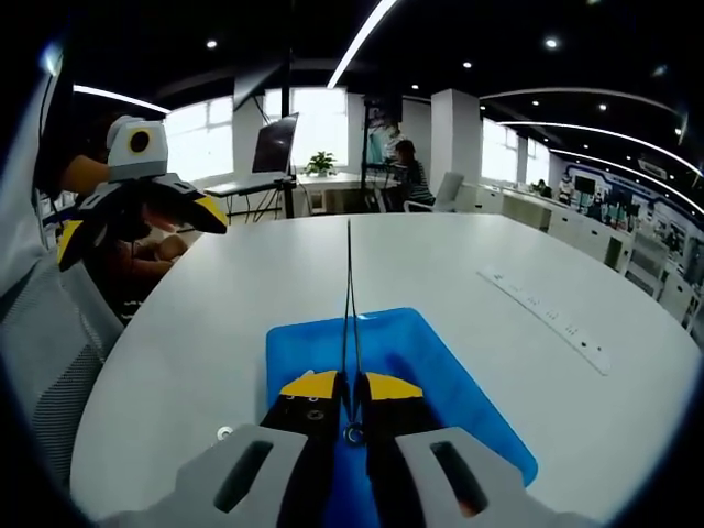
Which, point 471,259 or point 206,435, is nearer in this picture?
point 206,435

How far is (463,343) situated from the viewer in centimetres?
21.8

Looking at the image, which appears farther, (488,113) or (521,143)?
(521,143)

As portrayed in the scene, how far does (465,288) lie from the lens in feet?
1.056

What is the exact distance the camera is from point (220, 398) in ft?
0.494

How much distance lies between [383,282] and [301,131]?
4290mm

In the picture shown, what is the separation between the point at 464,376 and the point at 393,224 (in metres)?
0.548

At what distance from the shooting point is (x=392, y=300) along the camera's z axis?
29.6 centimetres

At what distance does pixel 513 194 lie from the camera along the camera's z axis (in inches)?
96.48

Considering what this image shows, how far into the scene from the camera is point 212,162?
11.437 feet

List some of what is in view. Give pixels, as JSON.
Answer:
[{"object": "tweezers", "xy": [350, 297]}]

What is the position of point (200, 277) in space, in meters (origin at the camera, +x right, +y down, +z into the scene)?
(-0.265, 0.014, 0.341)

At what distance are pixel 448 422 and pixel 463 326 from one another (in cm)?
13.9

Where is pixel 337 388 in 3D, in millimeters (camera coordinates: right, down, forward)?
(-7, 51, 90)

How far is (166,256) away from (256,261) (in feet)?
2.267

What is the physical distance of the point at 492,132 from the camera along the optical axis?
3.871 metres

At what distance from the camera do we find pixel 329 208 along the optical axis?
10.815ft

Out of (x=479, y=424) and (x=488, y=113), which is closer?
(x=479, y=424)
